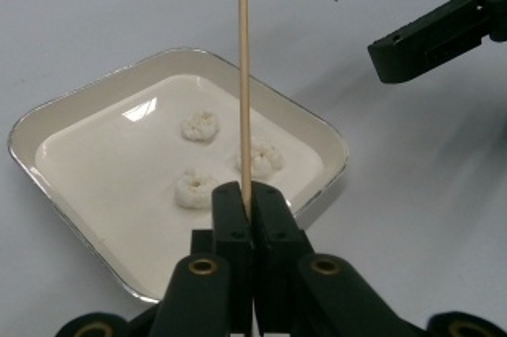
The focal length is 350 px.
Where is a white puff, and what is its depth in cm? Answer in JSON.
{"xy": [194, 186], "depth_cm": 18.5}
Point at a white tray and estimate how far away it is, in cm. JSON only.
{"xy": [101, 149], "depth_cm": 20.8}
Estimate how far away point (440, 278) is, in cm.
17.2
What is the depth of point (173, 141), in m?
0.216
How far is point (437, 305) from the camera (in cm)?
16.3
